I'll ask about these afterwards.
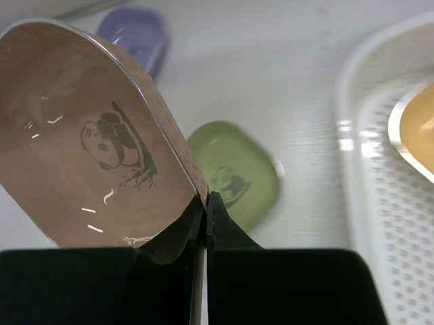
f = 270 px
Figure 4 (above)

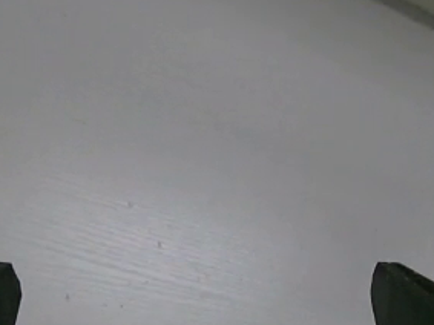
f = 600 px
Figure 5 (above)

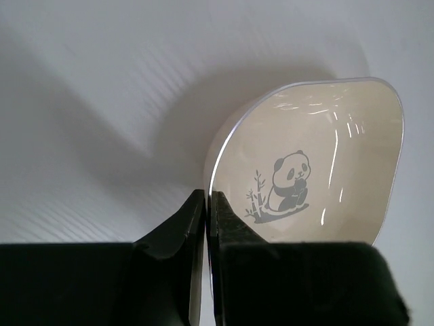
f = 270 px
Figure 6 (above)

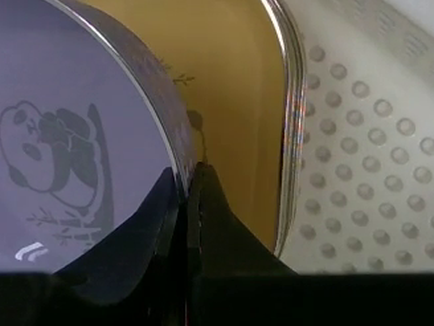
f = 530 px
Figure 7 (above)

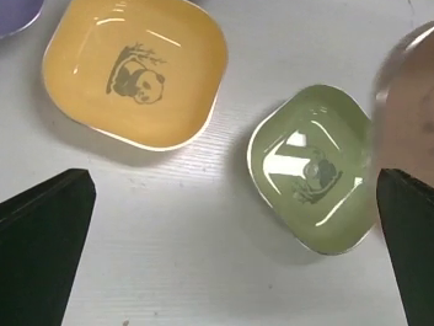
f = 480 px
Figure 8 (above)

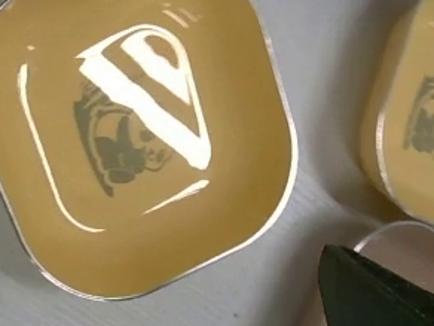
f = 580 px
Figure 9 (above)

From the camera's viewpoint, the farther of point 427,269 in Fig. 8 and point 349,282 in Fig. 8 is point 349,282 in Fig. 8.
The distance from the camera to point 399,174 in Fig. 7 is 22 centimetres.
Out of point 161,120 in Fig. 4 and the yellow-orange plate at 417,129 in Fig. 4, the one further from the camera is the yellow-orange plate at 417,129 in Fig. 4.
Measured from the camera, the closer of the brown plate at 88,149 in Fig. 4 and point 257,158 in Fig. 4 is the brown plate at 88,149 in Fig. 4.
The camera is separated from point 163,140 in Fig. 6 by 14 centimetres.
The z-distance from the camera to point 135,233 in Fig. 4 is 18 centimetres.
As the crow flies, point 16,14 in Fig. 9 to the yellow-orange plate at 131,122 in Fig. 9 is 8 centimetres.
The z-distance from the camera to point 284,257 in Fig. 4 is 3 centimetres.
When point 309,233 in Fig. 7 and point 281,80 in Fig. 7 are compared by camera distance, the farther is point 309,233 in Fig. 7.
